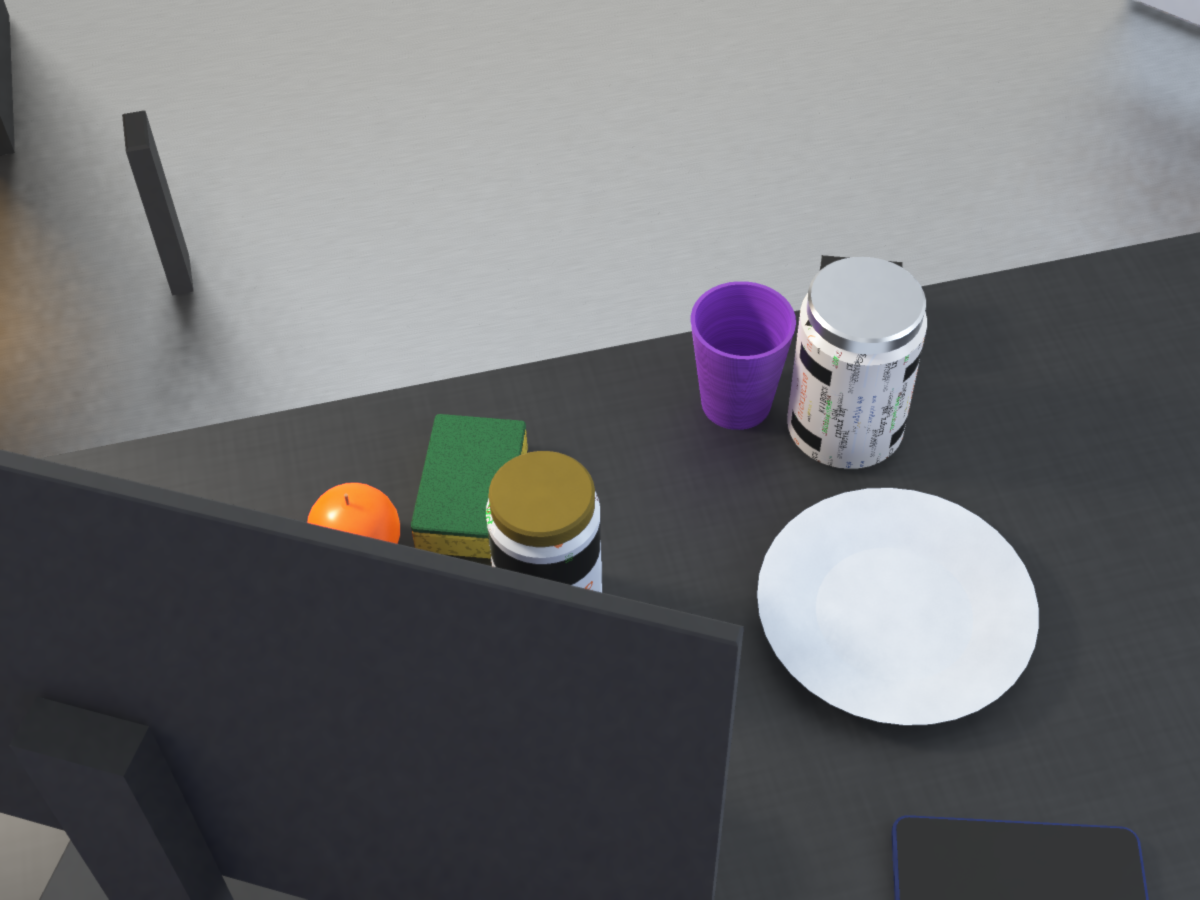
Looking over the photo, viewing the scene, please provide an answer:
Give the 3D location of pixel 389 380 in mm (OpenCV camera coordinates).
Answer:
(-300, -99, 2315)

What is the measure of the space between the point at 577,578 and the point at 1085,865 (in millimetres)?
345

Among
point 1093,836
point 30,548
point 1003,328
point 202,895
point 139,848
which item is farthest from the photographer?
point 1003,328

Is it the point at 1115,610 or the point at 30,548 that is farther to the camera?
the point at 1115,610

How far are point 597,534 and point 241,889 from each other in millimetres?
296

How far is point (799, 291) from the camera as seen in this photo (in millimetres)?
2410

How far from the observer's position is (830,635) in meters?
1.06

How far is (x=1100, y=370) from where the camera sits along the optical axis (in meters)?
1.20

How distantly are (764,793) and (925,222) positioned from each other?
5.411ft

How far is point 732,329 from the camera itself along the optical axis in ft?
3.81

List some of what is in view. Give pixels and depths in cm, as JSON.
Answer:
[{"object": "jar", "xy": [546, 520], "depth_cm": 96.1}, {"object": "plate", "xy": [898, 606], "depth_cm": 107.1}]

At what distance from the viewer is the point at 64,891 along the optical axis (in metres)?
0.95

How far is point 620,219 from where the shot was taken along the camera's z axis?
2.51 meters

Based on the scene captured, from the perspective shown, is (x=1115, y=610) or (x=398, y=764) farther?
(x=1115, y=610)

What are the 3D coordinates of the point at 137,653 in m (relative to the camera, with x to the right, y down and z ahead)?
(-0.188, 0.083, 0.663)

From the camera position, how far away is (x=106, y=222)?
8.263 feet

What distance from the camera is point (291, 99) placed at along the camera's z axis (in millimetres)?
2690

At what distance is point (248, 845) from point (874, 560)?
478mm
